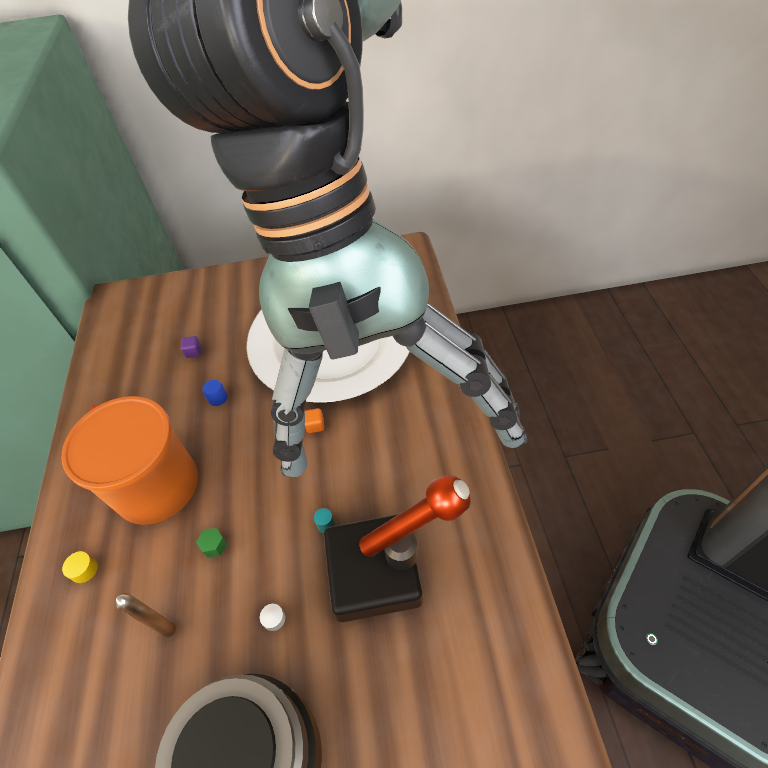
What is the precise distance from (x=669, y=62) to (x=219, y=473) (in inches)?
56.98

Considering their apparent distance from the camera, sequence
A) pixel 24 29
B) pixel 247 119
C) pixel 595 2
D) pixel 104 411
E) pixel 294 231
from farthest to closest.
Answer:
pixel 595 2 > pixel 24 29 > pixel 104 411 > pixel 294 231 > pixel 247 119

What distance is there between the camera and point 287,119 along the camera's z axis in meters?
0.212

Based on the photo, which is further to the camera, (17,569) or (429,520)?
(17,569)

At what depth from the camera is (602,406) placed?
1.681 meters

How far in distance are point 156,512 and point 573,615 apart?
3.487 feet

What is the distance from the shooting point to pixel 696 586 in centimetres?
111.4

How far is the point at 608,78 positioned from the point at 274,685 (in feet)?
4.928

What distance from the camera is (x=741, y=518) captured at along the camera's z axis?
998mm

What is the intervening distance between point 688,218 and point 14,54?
1.827m

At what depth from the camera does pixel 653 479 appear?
152.7 cm

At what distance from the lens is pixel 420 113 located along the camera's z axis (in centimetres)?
136.1

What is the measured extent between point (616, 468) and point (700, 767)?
2.278 feet

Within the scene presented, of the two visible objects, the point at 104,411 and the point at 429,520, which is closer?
the point at 429,520

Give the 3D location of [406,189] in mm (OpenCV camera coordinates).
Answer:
(62, -539, 1523)

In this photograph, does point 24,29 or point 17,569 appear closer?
point 24,29

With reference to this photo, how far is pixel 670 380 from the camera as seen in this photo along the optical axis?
5.648ft

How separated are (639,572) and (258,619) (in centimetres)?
85.5

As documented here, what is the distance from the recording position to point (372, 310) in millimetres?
271

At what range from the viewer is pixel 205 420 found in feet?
2.613

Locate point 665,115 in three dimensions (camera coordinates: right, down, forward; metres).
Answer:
(0.756, -0.721, 1.476)

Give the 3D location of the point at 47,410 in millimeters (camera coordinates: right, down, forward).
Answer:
(-715, 56, 1168)

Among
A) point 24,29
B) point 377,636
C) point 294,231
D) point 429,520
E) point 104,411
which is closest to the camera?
point 294,231
